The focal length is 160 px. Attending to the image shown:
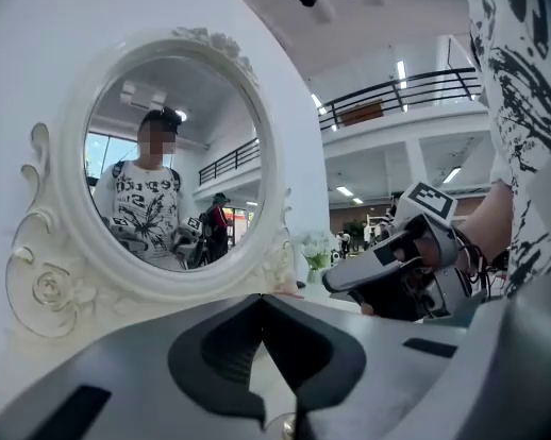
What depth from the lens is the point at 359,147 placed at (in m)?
2.559

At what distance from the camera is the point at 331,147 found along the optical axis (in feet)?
9.439

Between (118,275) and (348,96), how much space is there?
13.225 feet

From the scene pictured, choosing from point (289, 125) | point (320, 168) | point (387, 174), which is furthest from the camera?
point (387, 174)

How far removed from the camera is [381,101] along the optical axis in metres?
2.406

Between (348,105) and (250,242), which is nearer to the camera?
(250,242)

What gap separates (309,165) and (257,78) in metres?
0.458

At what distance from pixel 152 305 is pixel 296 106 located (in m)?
0.959

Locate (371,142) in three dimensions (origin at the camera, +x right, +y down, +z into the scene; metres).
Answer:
(1.675, -1.311, 2.412)

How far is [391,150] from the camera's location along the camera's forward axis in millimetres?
2542

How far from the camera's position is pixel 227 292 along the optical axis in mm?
326

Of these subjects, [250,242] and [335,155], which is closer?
[250,242]

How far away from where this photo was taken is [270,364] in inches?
10.62

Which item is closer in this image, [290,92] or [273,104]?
[273,104]

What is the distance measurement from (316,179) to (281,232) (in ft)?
1.664

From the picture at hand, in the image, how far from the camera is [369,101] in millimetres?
2546

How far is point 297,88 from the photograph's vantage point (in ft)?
2.660

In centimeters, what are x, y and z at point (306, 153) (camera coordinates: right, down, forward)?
(16.3, -33.7, 77.8)

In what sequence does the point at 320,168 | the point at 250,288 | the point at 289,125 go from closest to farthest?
1. the point at 250,288
2. the point at 289,125
3. the point at 320,168

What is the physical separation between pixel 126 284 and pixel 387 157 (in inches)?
159.39

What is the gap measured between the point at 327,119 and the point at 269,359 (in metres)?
3.779

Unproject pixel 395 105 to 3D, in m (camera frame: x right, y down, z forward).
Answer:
(2.308, -2.130, 2.285)

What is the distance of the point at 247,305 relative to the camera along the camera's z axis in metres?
0.090
